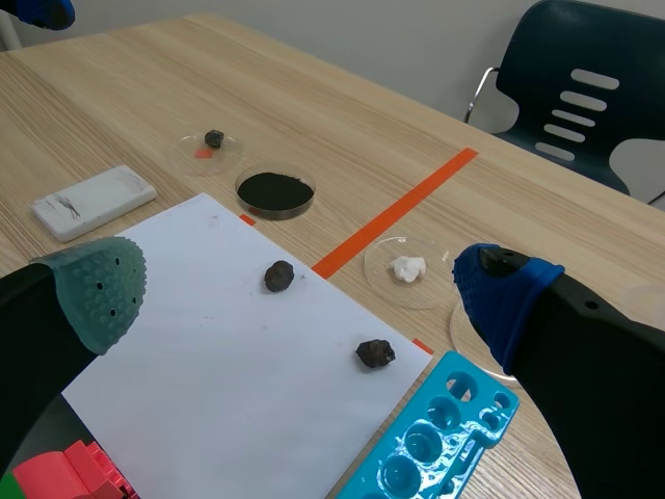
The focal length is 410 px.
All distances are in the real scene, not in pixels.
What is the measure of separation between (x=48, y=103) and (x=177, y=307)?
16.37 inches

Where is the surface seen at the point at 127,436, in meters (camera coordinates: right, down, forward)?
(-0.145, 0.129, 0.274)

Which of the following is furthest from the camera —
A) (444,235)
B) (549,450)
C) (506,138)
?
(506,138)

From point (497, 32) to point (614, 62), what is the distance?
29.4 centimetres

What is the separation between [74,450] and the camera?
23.0 cm

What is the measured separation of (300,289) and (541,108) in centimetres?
106.4

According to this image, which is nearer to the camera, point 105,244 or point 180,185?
point 105,244

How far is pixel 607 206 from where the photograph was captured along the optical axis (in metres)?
0.519

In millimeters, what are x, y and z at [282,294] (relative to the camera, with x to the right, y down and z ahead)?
(-52, 43, 370)

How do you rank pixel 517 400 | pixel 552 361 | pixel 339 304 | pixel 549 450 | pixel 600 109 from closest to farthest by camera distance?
pixel 552 361, pixel 517 400, pixel 549 450, pixel 339 304, pixel 600 109

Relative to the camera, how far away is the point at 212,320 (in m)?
0.343

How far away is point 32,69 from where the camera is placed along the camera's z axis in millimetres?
617

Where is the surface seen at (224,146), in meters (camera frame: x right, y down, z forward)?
(-0.147, -0.130, 0.523)

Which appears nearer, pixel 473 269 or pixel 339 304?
pixel 473 269

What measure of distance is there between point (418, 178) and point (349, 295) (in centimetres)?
21.5

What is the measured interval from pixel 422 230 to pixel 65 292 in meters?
0.396

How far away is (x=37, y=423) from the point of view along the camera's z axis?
10.82 inches

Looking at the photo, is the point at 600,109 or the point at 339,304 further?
the point at 600,109

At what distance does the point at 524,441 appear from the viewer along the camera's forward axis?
0.985 ft

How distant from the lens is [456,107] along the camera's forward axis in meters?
1.249

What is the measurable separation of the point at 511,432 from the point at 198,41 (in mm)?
796

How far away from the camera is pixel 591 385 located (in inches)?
2.94

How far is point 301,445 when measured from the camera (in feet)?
0.925
